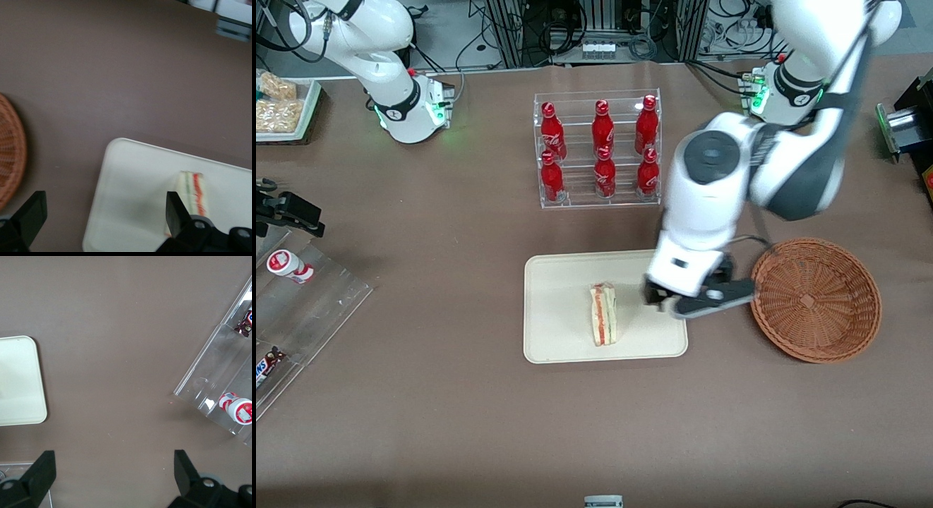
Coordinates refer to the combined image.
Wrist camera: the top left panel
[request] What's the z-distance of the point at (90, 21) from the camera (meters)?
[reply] 0.456
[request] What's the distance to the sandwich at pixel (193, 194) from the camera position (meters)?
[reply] 0.307
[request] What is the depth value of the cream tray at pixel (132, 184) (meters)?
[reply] 0.434
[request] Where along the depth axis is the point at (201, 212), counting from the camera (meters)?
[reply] 0.284
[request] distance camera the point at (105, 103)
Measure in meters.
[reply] 0.446
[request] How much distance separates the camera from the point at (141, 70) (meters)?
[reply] 0.452
